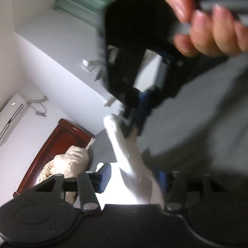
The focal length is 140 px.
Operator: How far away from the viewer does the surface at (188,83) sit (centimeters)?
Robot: 36.3 cm.
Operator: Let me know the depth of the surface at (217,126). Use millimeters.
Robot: 171 mm.
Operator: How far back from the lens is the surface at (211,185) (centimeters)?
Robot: 7.2 cm.
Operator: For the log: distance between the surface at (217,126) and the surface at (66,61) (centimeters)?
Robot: 123.6 cm.
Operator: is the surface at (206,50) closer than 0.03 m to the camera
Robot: No.
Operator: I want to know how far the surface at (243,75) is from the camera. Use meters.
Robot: 0.167 m.
